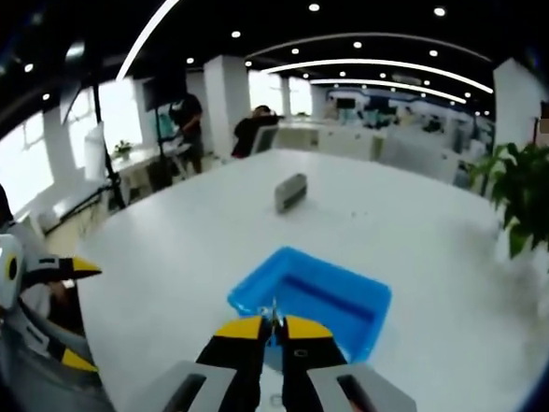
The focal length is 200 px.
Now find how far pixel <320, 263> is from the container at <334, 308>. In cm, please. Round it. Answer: It's about 7 cm.
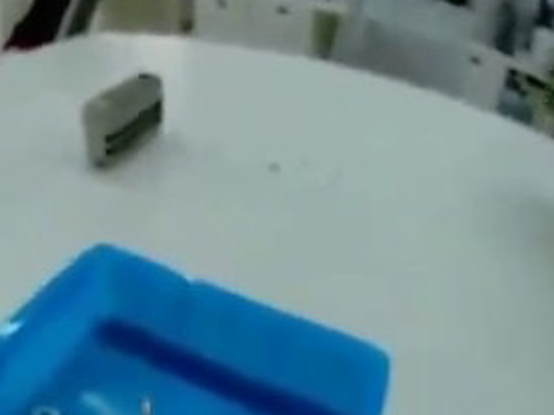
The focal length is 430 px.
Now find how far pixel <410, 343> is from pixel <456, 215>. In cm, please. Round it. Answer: It's about 20 cm.
